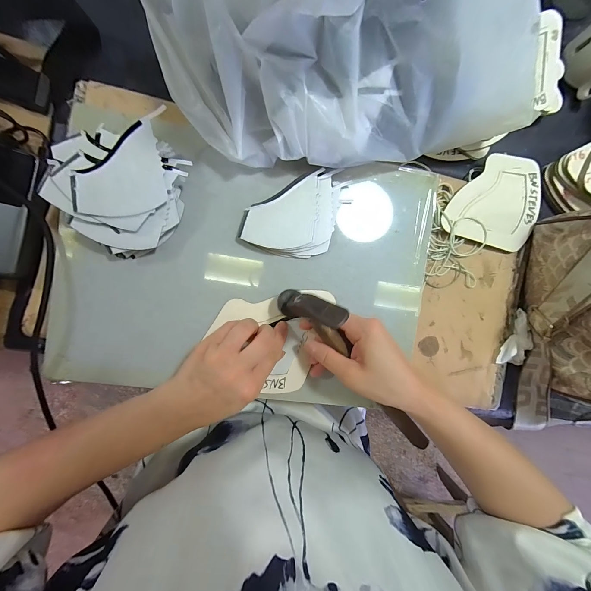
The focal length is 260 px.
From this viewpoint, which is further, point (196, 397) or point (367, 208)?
point (367, 208)

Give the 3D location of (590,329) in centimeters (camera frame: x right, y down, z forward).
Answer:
(31.2, 3.6, 27.2)

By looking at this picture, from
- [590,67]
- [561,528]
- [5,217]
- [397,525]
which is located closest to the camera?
[397,525]

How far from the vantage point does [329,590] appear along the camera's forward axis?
167mm

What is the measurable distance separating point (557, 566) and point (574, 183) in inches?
15.91

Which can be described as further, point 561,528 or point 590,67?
point 590,67

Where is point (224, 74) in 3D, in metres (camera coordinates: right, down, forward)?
(-0.062, -0.193, 0.225)

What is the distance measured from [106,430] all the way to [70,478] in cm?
3.9

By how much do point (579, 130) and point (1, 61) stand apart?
0.72 m

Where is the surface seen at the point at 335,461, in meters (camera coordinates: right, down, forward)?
(0.039, 0.160, 0.249)

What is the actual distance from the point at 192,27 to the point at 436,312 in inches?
15.02

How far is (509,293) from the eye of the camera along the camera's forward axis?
341 millimetres

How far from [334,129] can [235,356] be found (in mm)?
223

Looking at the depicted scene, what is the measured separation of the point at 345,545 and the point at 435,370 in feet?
0.73

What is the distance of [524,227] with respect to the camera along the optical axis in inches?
13.15

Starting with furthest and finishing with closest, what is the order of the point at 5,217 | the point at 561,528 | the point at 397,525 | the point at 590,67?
the point at 590,67, the point at 5,217, the point at 561,528, the point at 397,525

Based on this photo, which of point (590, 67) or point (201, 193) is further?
point (590, 67)

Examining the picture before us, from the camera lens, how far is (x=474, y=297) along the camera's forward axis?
33.5 cm

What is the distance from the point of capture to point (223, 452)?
0.784ft

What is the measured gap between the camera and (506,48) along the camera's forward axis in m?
0.21

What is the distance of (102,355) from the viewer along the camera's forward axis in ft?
0.91

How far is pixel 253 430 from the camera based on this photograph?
0.28 metres

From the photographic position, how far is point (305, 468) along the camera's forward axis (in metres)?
0.24
